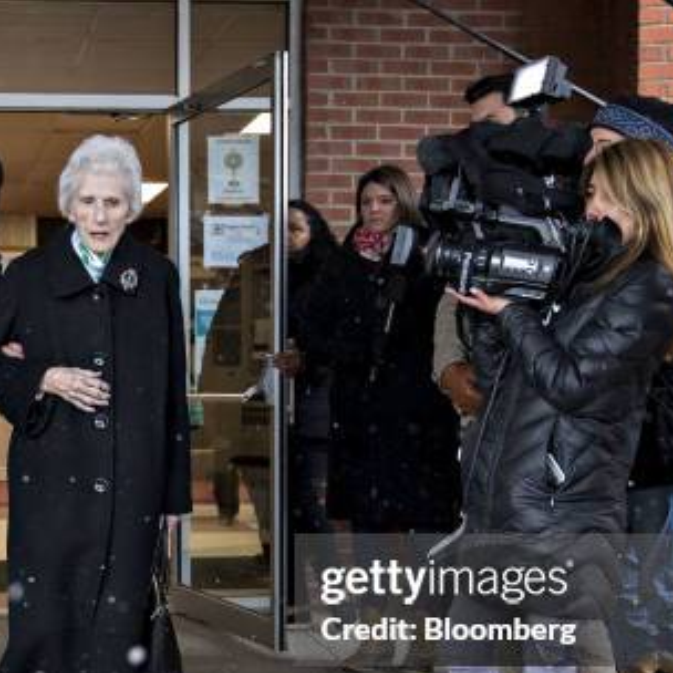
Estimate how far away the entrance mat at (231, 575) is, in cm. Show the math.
Edge pixels: (191, 574), (271, 572)
Real size ≈ 37.2 cm
Apparent size = √((271 - 191)² + (574 - 572)²) = 80 px
Focal length ≈ 1450 px
Distance from the camera = focal length · real size / apparent size = 1450 · 37.2 / 80 = 674.3 cm
